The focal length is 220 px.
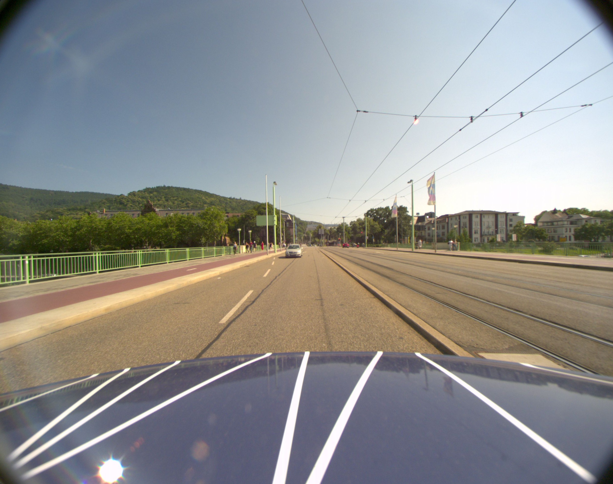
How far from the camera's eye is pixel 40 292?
706 centimetres

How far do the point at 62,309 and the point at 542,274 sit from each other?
17.8 metres

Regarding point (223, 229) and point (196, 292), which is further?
point (223, 229)

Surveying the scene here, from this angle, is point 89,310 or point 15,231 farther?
point 15,231

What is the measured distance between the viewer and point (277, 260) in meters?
21.0

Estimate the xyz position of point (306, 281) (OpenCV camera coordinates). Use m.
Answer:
(-0.04, 1.59, 9.23)

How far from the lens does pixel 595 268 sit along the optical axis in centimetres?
1121

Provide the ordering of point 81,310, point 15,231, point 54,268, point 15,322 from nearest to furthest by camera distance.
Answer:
point 15,322
point 81,310
point 54,268
point 15,231

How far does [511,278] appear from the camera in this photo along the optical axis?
8440 millimetres

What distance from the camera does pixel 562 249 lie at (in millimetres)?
17235

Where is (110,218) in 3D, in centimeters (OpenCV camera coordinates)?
(-6691, -880, 7307)

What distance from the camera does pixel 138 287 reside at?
304 inches

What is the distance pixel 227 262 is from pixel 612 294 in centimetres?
1837

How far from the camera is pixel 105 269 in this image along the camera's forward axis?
1063cm

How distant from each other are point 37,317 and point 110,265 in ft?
24.6

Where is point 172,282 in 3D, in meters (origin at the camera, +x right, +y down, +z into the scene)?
(-5.49, 1.55, 8.71)

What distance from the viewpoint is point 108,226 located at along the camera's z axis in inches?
2760

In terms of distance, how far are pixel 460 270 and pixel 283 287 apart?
9.18 meters

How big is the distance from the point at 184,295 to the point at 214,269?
585 centimetres

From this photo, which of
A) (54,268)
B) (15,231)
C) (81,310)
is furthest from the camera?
(15,231)

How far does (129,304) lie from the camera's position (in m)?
5.75

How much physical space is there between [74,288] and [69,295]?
1363 millimetres
